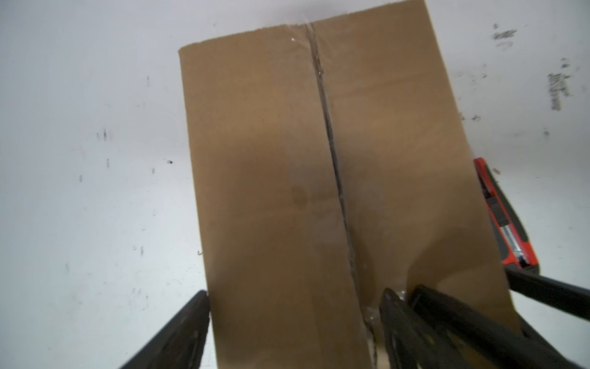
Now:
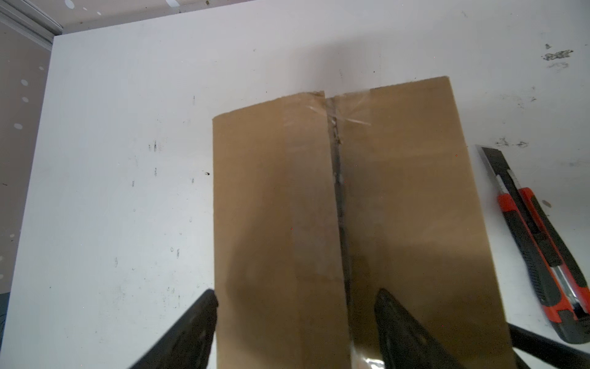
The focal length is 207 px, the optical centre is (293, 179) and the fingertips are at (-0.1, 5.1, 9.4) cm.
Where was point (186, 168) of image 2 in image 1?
[144, 157]
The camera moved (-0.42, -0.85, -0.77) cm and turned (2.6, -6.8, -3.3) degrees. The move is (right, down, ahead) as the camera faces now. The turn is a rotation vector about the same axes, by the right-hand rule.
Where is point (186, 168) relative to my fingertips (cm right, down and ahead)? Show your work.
In image 1: (144, 157)
Lens distortion: small
Corrected for the turn = (144, 157) rotated by (-2.6, 6.8, 3.3) degrees = (180, 161)
Shift in y = 161 − 168 = -7 px, too small to triangulate
Estimated depth ≈ 30.4 cm
Right of the camera = (x − centre x) × depth ÷ focal length = (186 − 293) × 30.4 ÷ 207 = -15.7 cm
Down from the camera = (y − centre y) × depth ÷ focal length = (168 − 179) × 30.4 ÷ 207 = -1.6 cm
From the fingertips = (right, down, depth) − fingertips = (-15.7, -1.6, 30.4) − (-0.1, 5.1, 9.4) = (-15.6, -6.7, 21.0) cm
Would the fingertips close on that exact spot? no
